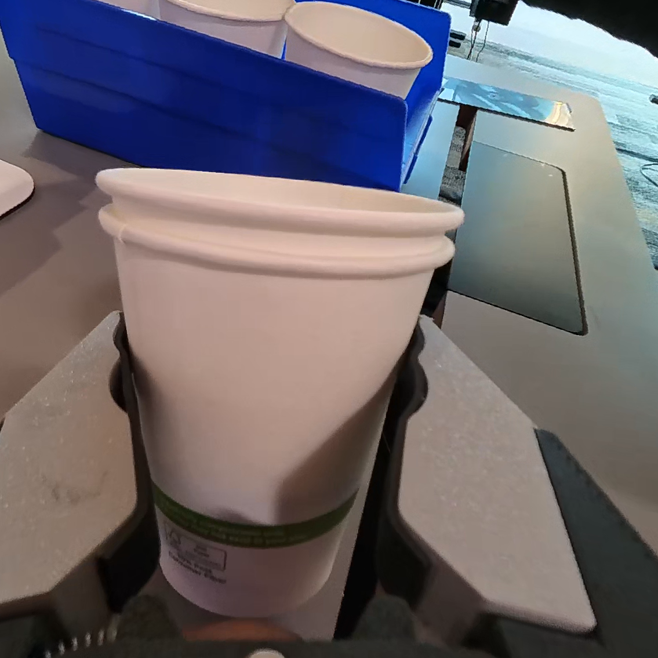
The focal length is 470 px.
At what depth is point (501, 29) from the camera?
13.725ft

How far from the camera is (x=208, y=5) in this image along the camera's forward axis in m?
0.324

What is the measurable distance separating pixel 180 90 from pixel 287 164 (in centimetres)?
8.1

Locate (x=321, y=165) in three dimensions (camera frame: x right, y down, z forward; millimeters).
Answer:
(-9, -103, 304)

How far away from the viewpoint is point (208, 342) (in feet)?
0.299

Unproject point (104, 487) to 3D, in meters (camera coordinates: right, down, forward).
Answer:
(-0.037, 0.026, 0.071)

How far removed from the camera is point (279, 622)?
16.7cm

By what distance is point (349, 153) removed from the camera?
29.2cm

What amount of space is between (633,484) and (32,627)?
28.0 centimetres

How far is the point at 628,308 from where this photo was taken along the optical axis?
366 millimetres

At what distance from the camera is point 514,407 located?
0.099 meters

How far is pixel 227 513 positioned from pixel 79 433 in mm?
46

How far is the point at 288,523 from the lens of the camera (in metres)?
0.116

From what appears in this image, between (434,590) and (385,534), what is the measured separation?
0.034ft

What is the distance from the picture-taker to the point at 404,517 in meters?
0.073

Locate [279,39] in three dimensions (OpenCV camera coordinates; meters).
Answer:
(-0.035, -0.179, 0.298)
